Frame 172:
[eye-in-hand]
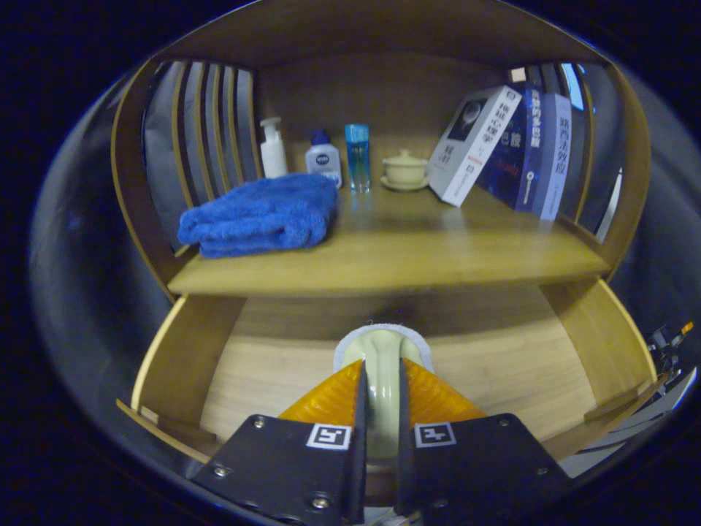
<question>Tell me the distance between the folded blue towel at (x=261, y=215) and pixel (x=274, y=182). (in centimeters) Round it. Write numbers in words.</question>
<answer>twelve centimetres</answer>
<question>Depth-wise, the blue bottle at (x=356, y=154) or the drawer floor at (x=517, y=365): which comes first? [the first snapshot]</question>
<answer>the drawer floor</answer>
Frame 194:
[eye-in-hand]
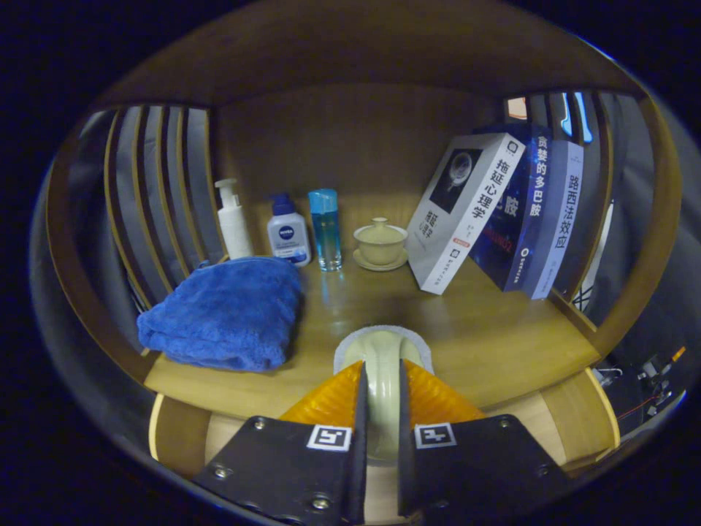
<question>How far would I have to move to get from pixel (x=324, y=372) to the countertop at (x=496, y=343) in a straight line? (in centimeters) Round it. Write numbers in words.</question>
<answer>eighteen centimetres</answer>
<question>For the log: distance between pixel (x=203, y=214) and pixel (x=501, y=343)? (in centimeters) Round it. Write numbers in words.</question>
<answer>forty-seven centimetres</answer>
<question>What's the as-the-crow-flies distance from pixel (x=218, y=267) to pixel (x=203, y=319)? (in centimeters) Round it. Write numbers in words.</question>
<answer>eleven centimetres</answer>
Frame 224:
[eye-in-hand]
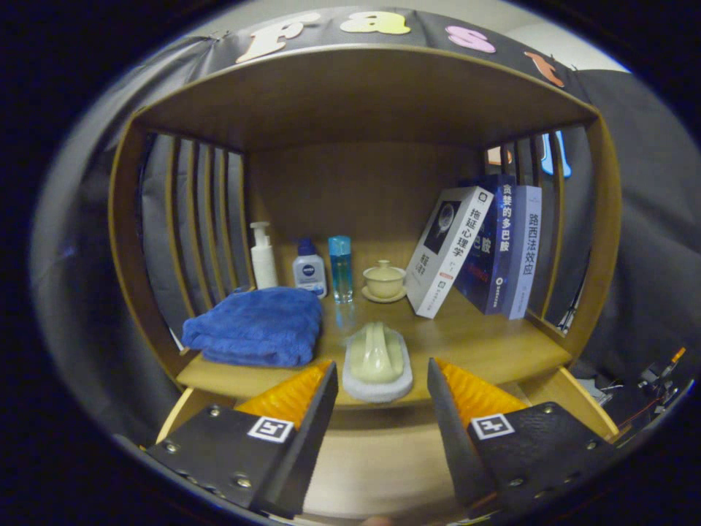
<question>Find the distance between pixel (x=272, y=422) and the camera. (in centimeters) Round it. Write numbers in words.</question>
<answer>seven centimetres</answer>
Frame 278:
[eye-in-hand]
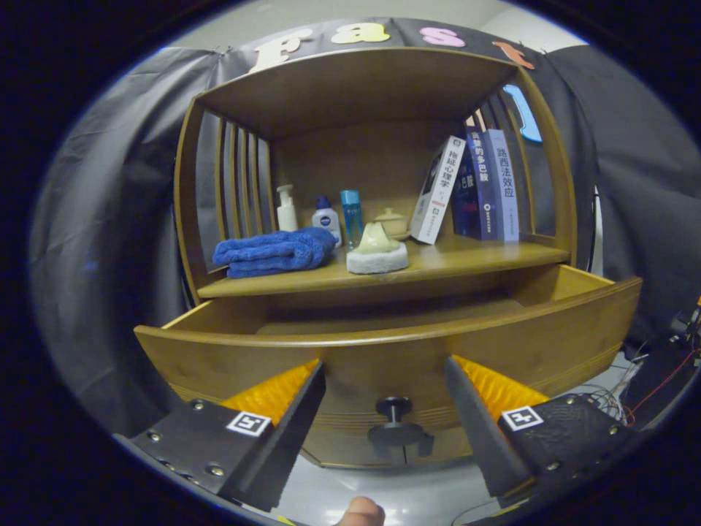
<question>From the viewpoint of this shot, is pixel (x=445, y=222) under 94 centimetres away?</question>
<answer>yes</answer>
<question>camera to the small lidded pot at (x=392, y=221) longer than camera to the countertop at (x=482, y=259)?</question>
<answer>yes</answer>
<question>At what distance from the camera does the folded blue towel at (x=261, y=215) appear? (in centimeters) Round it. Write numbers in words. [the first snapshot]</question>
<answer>twenty-two centimetres</answer>
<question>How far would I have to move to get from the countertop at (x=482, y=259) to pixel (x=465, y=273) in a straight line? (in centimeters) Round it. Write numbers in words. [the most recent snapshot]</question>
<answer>four centimetres</answer>
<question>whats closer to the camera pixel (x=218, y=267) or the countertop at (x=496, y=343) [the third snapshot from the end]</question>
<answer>the countertop at (x=496, y=343)</answer>
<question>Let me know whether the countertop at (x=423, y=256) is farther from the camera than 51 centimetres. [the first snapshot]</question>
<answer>no</answer>
